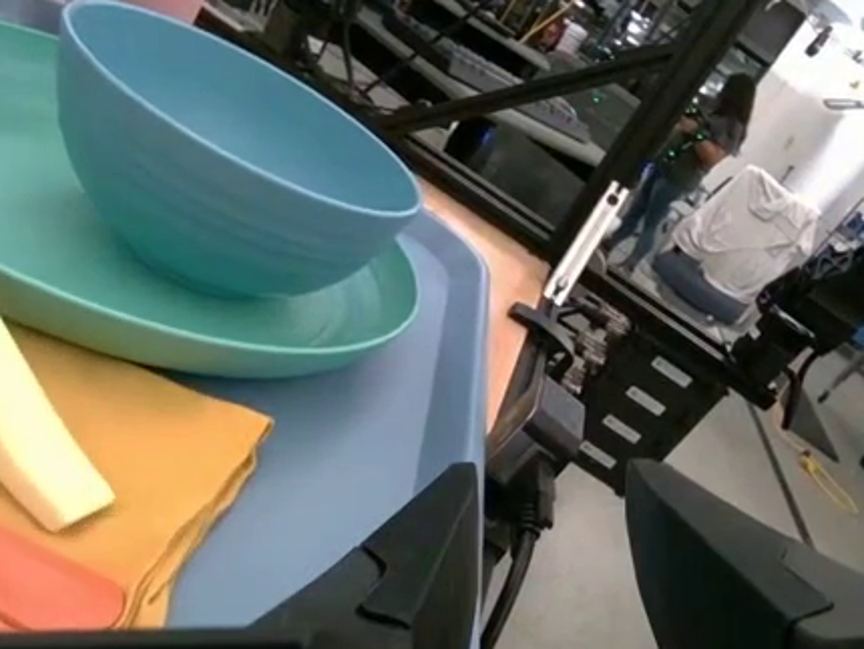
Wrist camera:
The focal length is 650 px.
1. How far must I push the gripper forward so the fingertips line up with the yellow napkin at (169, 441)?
8 centimetres.
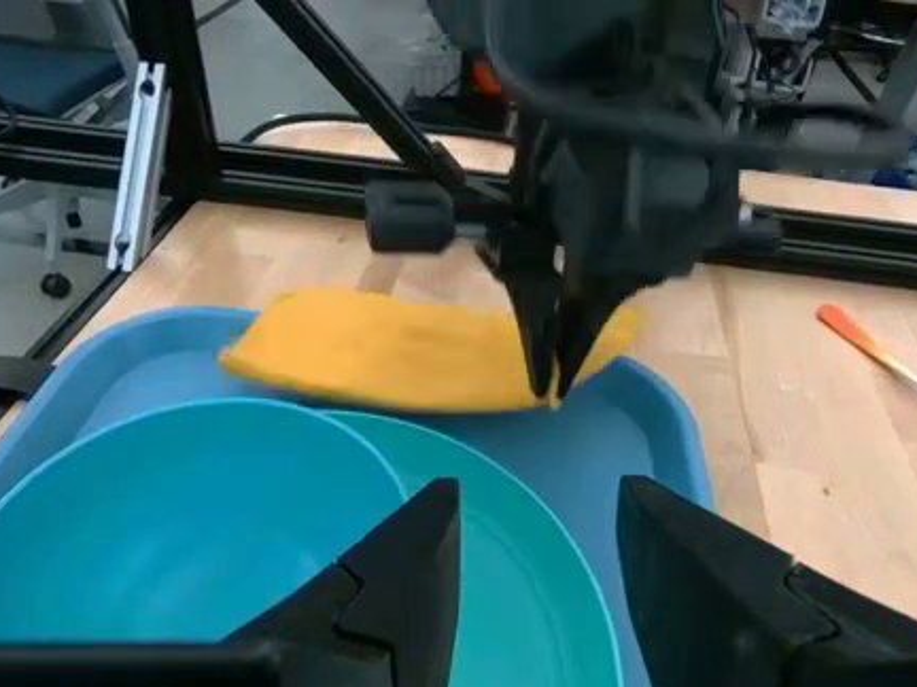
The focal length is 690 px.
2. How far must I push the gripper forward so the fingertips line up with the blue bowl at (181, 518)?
15 centimetres.
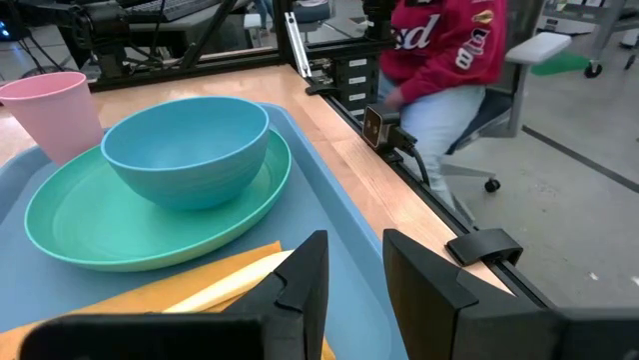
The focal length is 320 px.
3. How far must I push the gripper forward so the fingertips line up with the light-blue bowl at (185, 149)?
26 centimetres.
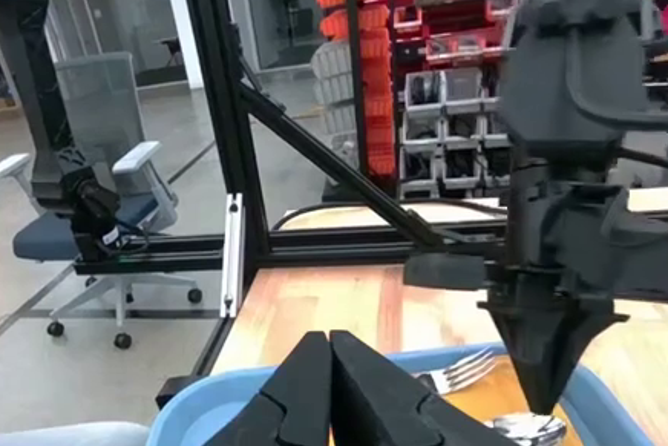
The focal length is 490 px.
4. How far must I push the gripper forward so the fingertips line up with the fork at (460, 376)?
25 centimetres.
